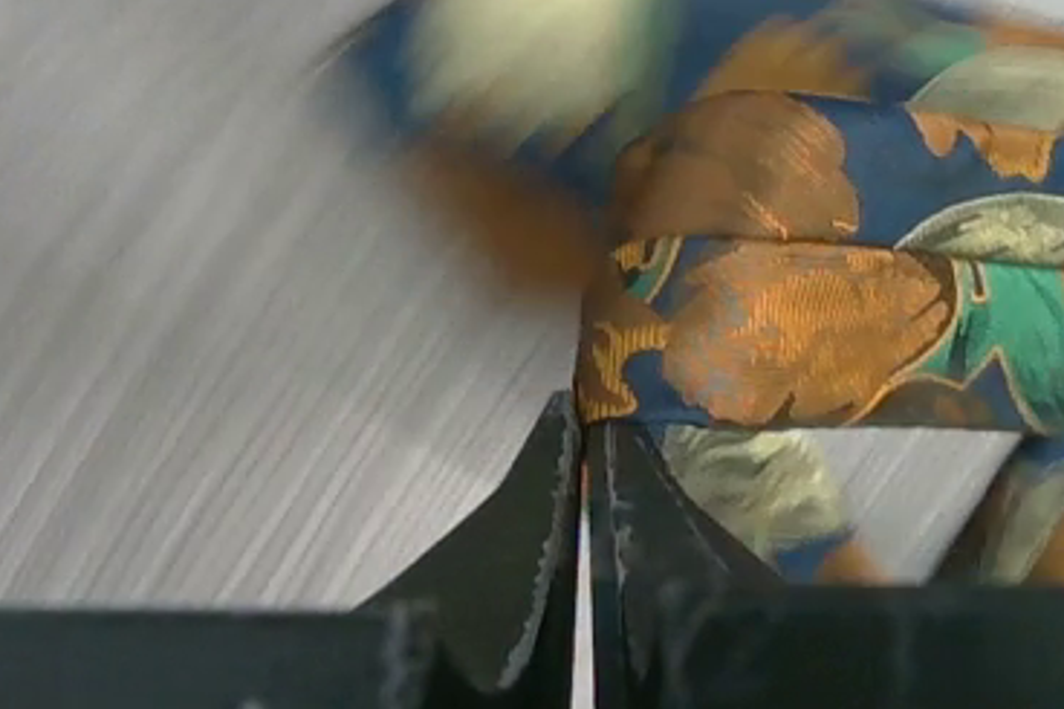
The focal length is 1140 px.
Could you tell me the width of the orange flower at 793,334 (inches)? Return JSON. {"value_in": 0.9}
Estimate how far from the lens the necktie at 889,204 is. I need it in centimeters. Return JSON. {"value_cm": 15.4}
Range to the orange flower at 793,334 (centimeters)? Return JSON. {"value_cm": 14.7}
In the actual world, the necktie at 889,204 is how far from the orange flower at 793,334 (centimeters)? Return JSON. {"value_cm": 2.3}
